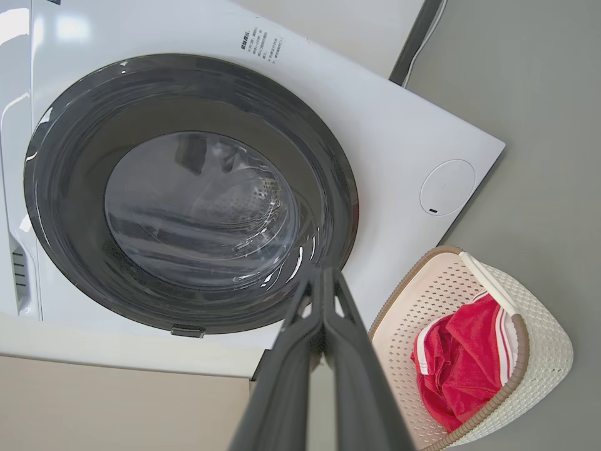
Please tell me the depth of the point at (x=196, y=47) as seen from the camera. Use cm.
44.4
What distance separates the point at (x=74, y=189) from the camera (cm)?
51.4
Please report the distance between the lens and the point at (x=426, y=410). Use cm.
49.3
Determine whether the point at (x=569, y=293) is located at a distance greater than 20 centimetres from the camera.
yep
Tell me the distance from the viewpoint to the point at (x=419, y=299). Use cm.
52.4
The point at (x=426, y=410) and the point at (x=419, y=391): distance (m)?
0.031
